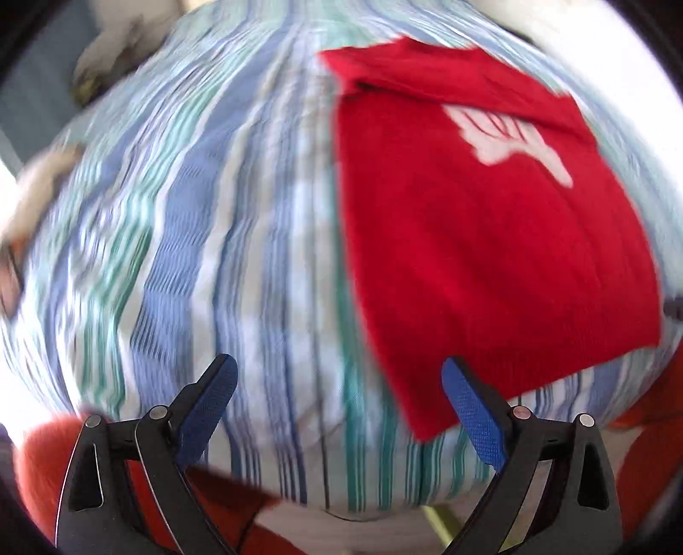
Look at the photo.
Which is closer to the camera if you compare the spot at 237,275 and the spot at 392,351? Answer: spot at 392,351
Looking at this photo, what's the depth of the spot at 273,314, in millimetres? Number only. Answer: 146
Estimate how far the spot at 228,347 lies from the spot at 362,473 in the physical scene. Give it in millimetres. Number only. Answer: 105
